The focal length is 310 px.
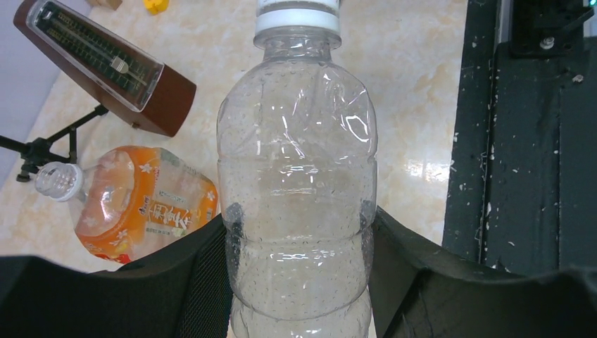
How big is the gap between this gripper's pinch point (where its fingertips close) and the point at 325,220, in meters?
0.054

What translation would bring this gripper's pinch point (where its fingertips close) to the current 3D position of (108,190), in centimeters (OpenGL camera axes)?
(-17.0, 0.1, -11.3)

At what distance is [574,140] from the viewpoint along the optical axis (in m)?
0.313

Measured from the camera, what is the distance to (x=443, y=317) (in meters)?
0.063

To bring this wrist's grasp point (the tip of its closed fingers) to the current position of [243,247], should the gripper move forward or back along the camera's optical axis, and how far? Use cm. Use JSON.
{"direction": "back", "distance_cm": 5.0}

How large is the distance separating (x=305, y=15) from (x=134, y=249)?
0.899ft

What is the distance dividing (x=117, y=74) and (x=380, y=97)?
1.100 ft

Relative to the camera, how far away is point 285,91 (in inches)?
3.70

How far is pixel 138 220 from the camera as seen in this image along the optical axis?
0.274 metres

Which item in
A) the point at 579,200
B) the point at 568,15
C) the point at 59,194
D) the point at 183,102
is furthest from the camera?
the point at 183,102

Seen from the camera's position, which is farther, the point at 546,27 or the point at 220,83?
the point at 220,83

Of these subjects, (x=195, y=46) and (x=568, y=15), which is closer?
(x=568, y=15)

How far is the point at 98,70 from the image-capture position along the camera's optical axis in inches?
14.16

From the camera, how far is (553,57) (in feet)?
1.129

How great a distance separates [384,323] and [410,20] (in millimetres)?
423

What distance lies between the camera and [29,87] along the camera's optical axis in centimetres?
54.7

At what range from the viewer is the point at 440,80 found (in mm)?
379

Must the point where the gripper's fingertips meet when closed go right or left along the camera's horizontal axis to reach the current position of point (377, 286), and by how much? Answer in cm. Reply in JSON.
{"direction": "right", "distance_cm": 2.8}

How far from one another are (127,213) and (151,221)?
0.034 metres

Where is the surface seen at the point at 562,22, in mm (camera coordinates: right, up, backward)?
(298, 169, -348)

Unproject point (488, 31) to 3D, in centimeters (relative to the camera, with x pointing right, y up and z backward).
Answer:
(24.3, 18.1, -39.6)

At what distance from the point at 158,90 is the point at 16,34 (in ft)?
1.110

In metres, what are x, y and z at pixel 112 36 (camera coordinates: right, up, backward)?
(-0.233, 0.161, -0.366)

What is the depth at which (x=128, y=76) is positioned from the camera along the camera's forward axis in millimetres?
391

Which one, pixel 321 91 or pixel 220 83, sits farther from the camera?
pixel 220 83

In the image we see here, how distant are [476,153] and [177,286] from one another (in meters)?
0.369

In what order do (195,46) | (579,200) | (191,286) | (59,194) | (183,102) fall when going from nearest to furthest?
1. (191,286)
2. (59,194)
3. (579,200)
4. (183,102)
5. (195,46)
